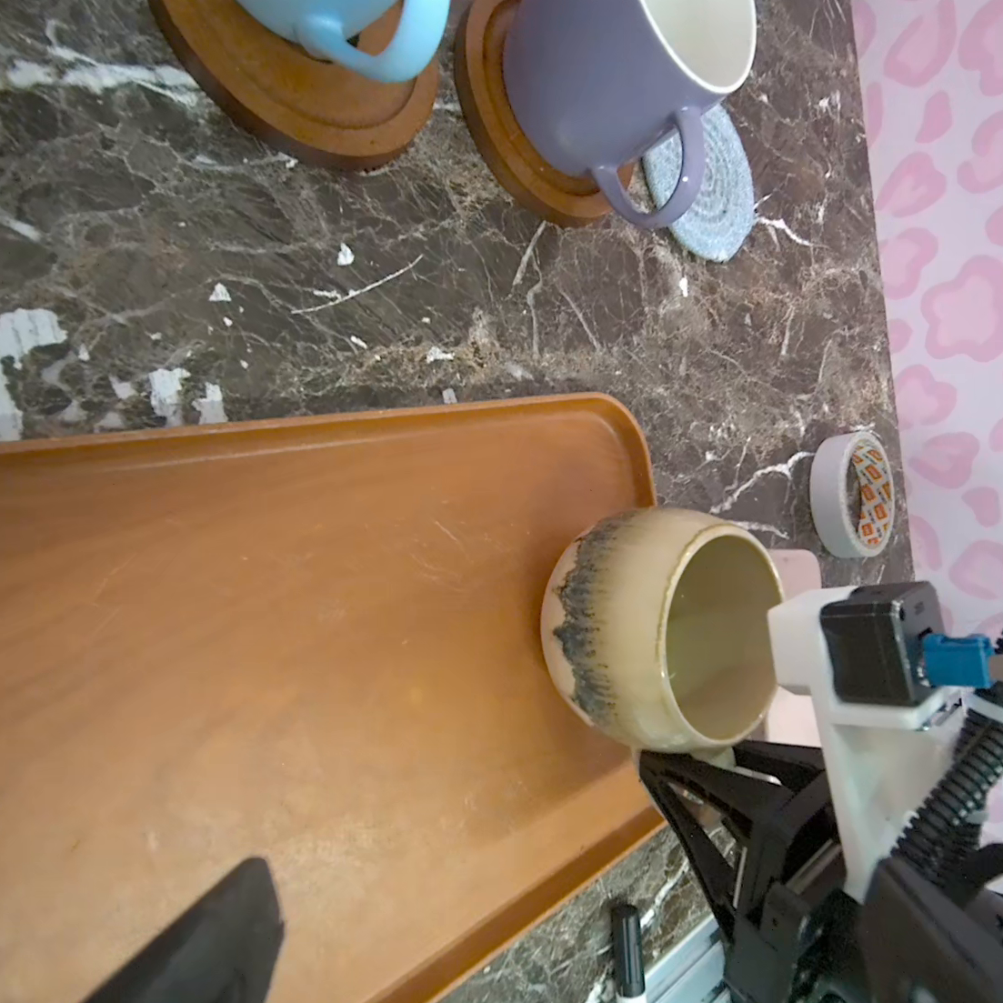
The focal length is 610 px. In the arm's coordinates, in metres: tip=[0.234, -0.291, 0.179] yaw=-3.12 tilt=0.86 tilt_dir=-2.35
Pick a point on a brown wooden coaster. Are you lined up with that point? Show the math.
Brown wooden coaster: at (342, 119)
Where the gripper would land, going straight down: (263, 730)
Gap right in the picture ≈ 0.018 m
Gap up in the picture ≈ 0.222 m
Picture right, in the arm's axes = (cos(yaw), sin(yaw)) = (cos(-3.12), sin(-3.12)) = (-1.000, -0.022)
Picture up, in the arm's axes = (-sin(yaw), cos(yaw)) = (0.022, -1.000)
Move = gap right × picture right + gap up × picture up = 0.018 × (-1.000, -0.022) + 0.222 × (0.022, -1.000) = (-0.013, -0.222) m
Target = tip + move = (0.234, -0.291) + (-0.013, -0.222) = (0.221, -0.513) m
Length of the move = √((-0.013)² + (-0.222)²) = 0.222 m
Lined up (within 0.02 m)? 0.222 ≥ 0.02, so no
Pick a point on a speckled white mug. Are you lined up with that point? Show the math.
Speckled white mug: at (663, 593)
Where the gripper would land, going straight down: (263, 730)
Gap right in the picture ≈ 0.117 m
Gap up in the picture ≈ 0.046 m
Picture right, in the arm's axes = (cos(yaw), sin(yaw)) = (cos(-3.12), sin(-3.12)) = (-1.000, -0.022)
Picture up, in the arm's axes = (-sin(yaw), cos(yaw)) = (0.022, -1.000)
Move = gap right × picture right + gap up × picture up = 0.117 × (-1.000, -0.022) + 0.046 × (0.022, -1.000) = (-0.116, -0.049) m
Target = tip + move = (0.234, -0.291) + (-0.116, -0.049) = (0.118, -0.340) m
Length of the move = √((-0.116)² + (-0.049)²) = 0.126 m
Lined up (within 0.02 m)? 0.126 ≥ 0.02, so no
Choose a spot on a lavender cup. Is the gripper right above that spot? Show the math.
Lavender cup: at (615, 70)
Where the gripper would land, going straight down: (263, 730)
Gap right in the picture ≈ 0.105 m
Gap up in the picture ≈ 0.248 m
Picture right, in the arm's axes = (cos(yaw), sin(yaw)) = (cos(-3.12), sin(-3.12)) = (-1.000, -0.022)
Picture up, in the arm's axes = (-sin(yaw), cos(yaw)) = (0.022, -1.000)
Move = gap right × picture right + gap up × picture up = 0.105 × (-1.000, -0.022) + 0.248 × (0.022, -1.000) = (-0.100, -0.250) m
Target = tip + move = (0.234, -0.291) + (-0.100, -0.250) = (0.134, -0.541) m
Length of the move = √((-0.100)² + (-0.250)²) = 0.269 m
Lined up (within 0.02 m)? 0.269 ≥ 0.02, so no
